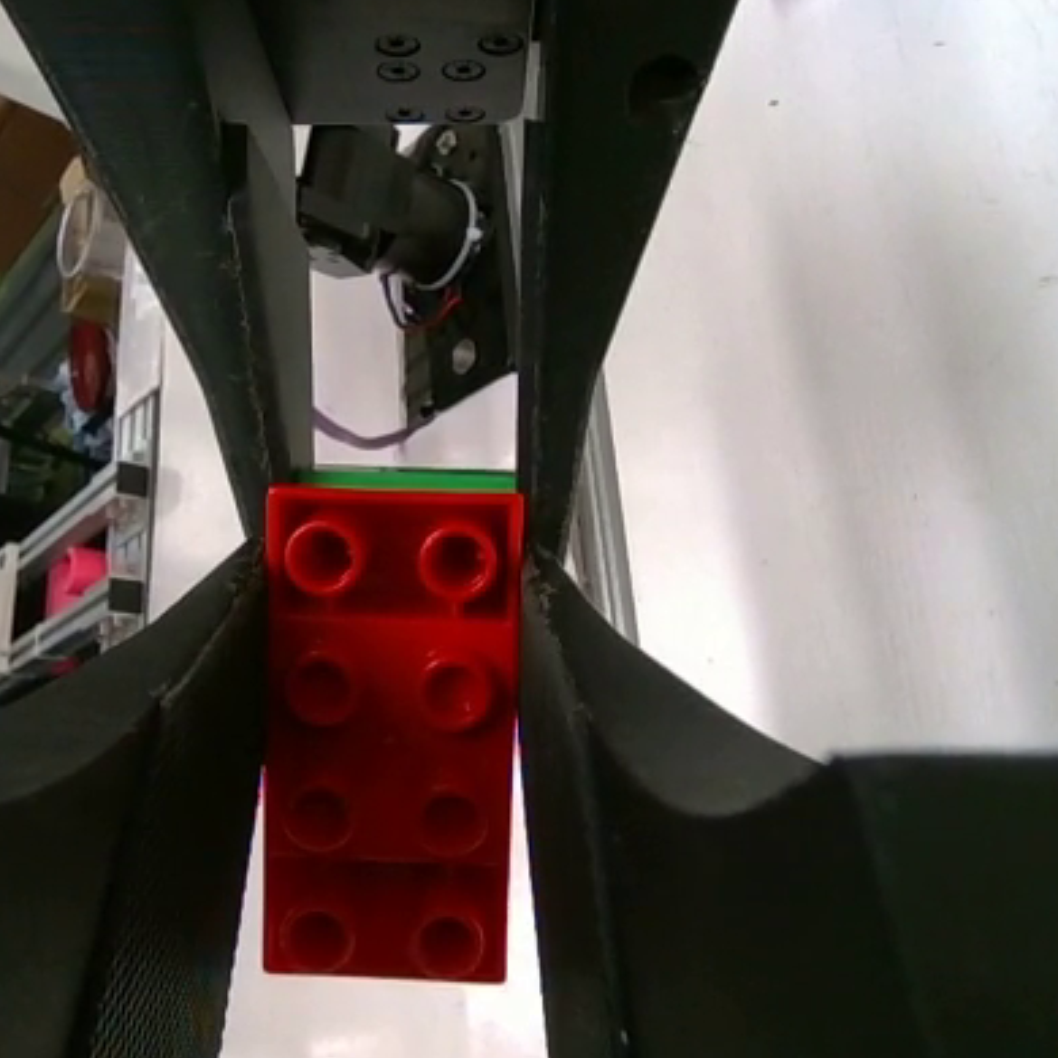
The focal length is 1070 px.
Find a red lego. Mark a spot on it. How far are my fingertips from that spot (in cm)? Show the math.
Where the fingertips would meet: pixel (397, 563), depth: about 14.9 cm
Red lego: pixel (392, 584), depth: about 13.5 cm
Ahead = object depth - fingertip depth = 13.5 - 14.9 = -1.4 cm
Right of the fingertips: about 0.0 cm
Down from the fingertips: about 0.1 cm
Straight-line distance = sqrt(ahead^2 + right^2 + down^2) = sqrt((-1.4)^2 + 0.0^2 + 0.1^2) = 1.4 cm
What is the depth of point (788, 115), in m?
0.47
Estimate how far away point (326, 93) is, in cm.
16.5
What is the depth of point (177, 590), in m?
0.87
